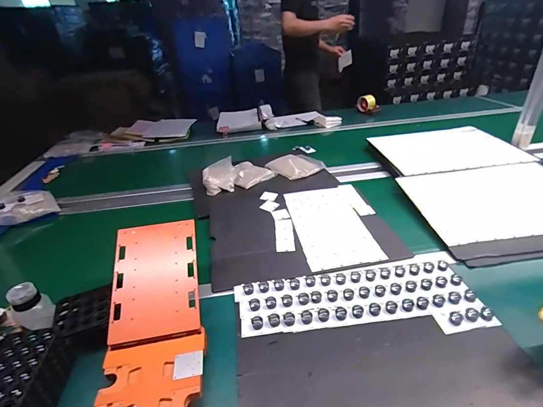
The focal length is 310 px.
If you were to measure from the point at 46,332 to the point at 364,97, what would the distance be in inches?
67.56

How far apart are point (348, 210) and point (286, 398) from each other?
1.875 ft

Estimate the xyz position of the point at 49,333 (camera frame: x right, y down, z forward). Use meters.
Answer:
(-0.379, 0.221, 0.536)

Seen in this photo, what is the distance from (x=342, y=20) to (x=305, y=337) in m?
1.71

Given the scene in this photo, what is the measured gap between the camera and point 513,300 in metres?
0.65

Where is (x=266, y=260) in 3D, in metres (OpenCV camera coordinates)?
(-0.011, 0.141, 0.773)

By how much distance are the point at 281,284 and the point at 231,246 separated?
19.6 cm

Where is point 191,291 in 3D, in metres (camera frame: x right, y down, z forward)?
(-0.155, 0.169, 0.606)

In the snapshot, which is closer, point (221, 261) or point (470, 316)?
point (470, 316)

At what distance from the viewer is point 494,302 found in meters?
0.64

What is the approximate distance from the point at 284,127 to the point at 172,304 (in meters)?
1.19

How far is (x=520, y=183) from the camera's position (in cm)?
94.3

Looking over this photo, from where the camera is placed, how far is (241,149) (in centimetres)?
151.3

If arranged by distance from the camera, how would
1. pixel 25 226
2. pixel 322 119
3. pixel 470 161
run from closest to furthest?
pixel 25 226, pixel 470 161, pixel 322 119

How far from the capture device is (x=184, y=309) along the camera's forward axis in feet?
1.92

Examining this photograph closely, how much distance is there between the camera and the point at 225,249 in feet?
2.67

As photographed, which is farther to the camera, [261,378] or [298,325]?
[298,325]

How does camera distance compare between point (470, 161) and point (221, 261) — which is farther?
point (470, 161)

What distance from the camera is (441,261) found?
71.3 cm

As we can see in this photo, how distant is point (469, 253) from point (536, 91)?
28.95 inches

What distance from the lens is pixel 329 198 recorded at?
0.99 meters

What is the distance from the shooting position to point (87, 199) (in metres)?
1.08

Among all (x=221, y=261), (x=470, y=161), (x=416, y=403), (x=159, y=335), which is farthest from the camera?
(x=470, y=161)
